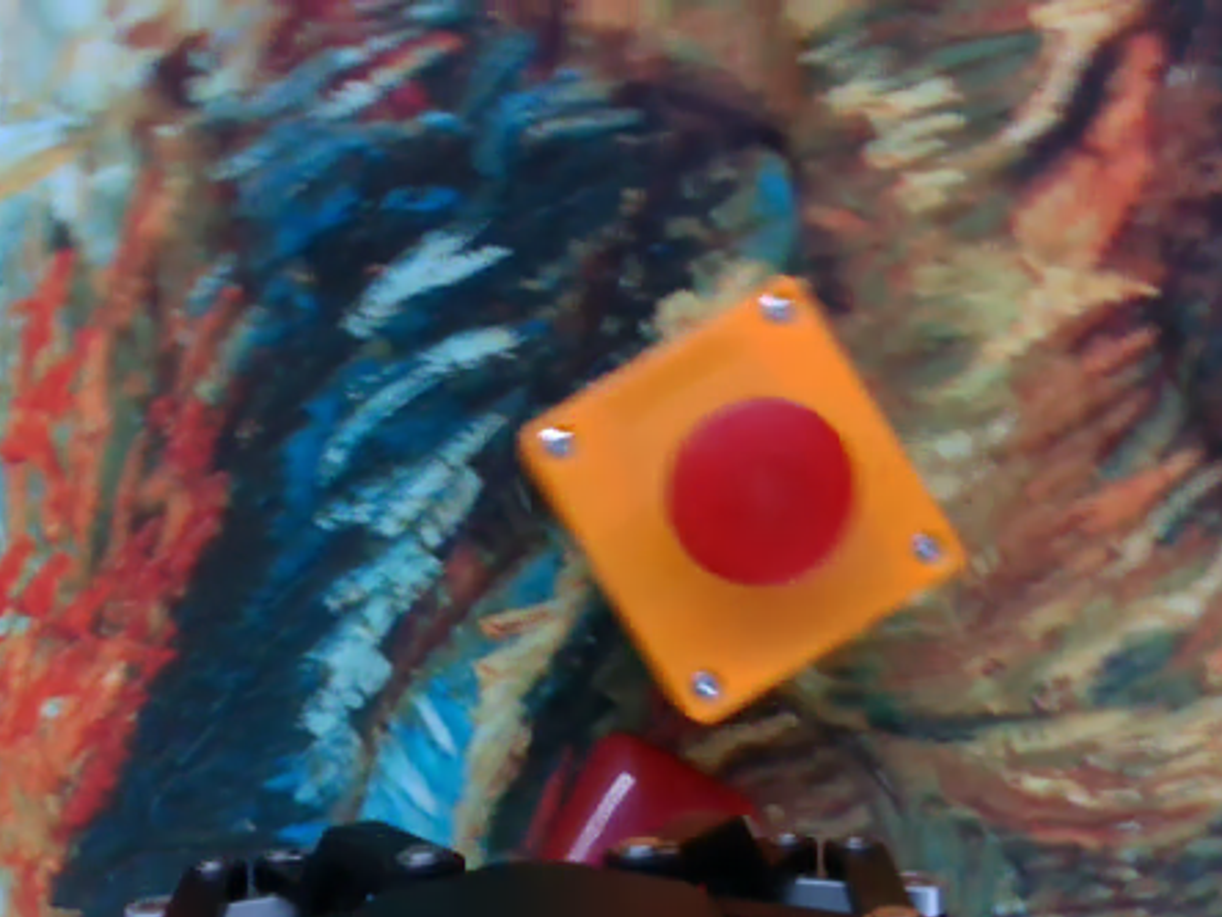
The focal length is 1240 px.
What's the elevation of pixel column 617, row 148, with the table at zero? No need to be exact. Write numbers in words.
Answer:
Zero centimetres.
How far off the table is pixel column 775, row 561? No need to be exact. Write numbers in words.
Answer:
Eight centimetres.
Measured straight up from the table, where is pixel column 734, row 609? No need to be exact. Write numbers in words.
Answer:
Six centimetres.
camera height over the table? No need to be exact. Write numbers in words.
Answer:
Thirty-four centimetres.
